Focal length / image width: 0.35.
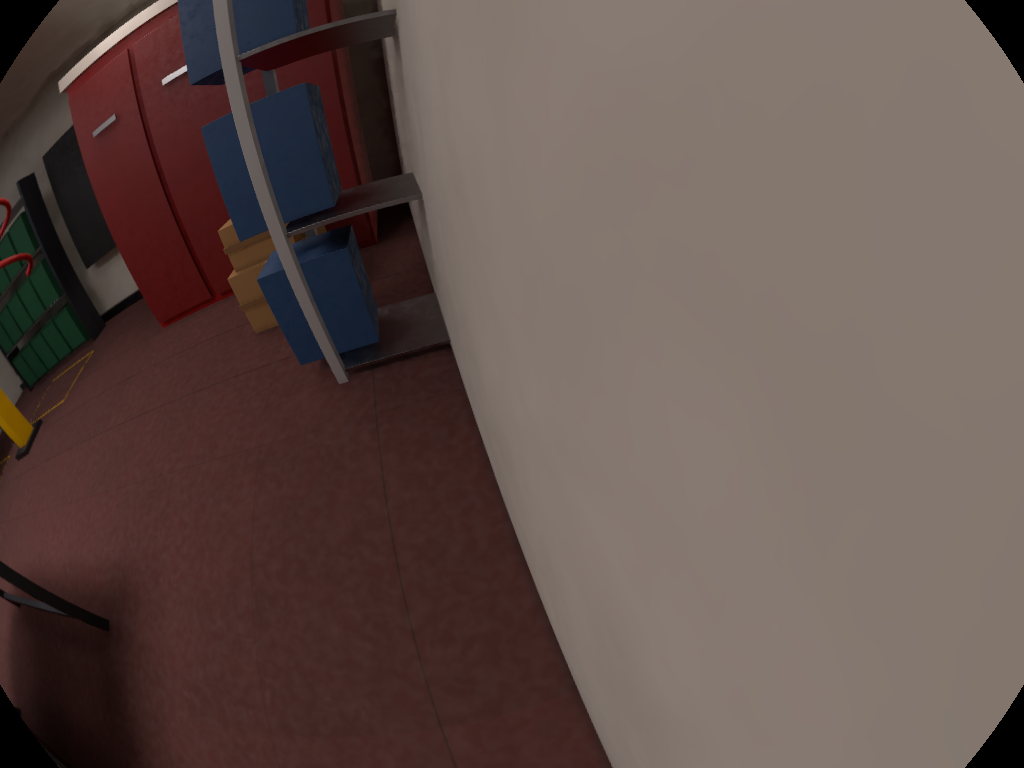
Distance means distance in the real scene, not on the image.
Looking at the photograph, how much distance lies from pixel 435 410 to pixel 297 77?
246.3 centimetres

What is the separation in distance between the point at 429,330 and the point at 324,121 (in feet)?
3.613

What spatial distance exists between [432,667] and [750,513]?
1.073 m

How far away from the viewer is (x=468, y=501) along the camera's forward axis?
1.158m

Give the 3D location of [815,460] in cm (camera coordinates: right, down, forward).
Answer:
(7.8, 2.0, 6.7)

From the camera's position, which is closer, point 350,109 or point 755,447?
point 755,447

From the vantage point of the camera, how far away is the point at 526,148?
0.187 metres

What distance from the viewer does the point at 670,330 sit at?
11.9cm

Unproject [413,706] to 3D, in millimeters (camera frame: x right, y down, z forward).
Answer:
(-278, 909, 691)

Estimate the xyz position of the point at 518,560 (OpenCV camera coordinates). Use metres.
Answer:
(0.020, 0.543, 1.010)

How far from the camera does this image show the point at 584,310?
18.5 centimetres

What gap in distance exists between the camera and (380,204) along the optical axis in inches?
43.62

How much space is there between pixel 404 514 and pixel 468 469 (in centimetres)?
27.9

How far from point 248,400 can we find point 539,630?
1.728 m

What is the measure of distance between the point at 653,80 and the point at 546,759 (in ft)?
3.968

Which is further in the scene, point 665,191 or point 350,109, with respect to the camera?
point 350,109

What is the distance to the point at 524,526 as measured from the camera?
2.526ft

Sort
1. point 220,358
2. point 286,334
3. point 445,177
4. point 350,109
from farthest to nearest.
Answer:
point 350,109, point 220,358, point 286,334, point 445,177

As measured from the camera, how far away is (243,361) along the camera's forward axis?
1754 millimetres

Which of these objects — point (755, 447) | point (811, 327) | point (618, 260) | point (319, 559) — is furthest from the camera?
point (319, 559)

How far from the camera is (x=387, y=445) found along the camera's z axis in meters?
1.326

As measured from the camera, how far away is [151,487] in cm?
113.9

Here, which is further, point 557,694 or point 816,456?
point 557,694
